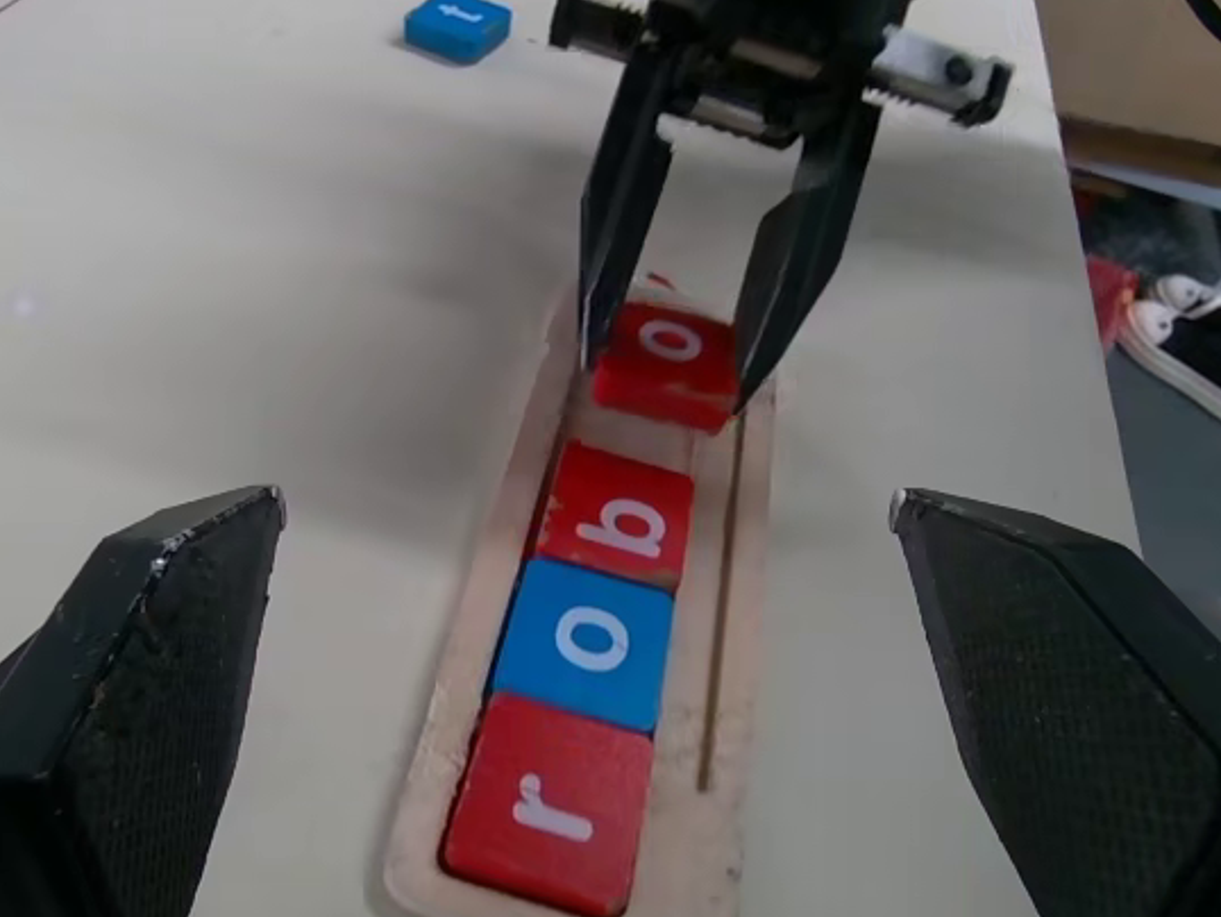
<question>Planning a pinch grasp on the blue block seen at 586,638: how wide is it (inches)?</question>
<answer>I'd estimate 1.1 in.</answer>
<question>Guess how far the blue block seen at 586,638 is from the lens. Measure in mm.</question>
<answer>About 163 mm from the camera.</answer>
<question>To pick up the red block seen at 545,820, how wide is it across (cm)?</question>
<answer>Roughly 2.9 cm.</answer>
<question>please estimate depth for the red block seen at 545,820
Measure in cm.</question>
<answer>I'd estimate 14.2 cm.</answer>
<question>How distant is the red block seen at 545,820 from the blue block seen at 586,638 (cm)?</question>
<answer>Looks like 3.4 cm.</answer>
